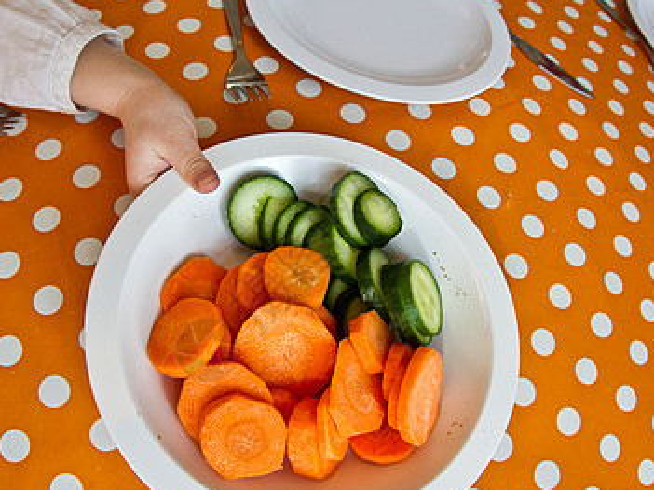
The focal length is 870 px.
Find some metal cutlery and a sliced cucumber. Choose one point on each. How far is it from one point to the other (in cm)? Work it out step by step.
Metal cutlery: at (548, 66), depth ≈ 50.4 cm
Sliced cucumber: at (412, 300), depth ≈ 37.6 cm
Gap across the image ≈ 16.5 cm
Depth gap = 50.4 - 37.6 = 12.8 cm
Total distance = √(gap across the image² + depth gap²) = √(16.5² + 12.8²) = 20.9 cm
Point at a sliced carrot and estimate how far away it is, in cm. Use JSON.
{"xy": [287, 347], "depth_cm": 38.1}
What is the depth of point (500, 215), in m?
0.441
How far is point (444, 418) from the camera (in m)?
0.381
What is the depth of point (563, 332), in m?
0.420
